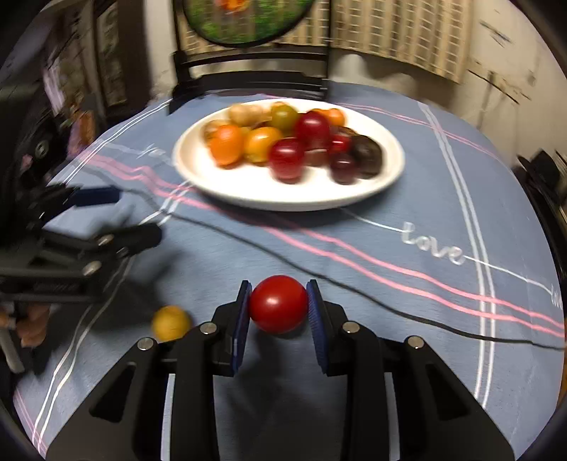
**What depth would a depth sensor at the camera report for the surface at (409, 132), in centimeters?**
~27.9 centimeters

**What's the distance to the surface at (388, 311) from the camera position, in centimeters?**
~12.8 centimeters

**Let me know the depth of the surface at (189, 250). In centimeters, please.**
~16.7 centimeters

**Now find how far the surface at (409, 132) is from the surface at (189, 250). In centimeters, please.**
~34.9 centimeters

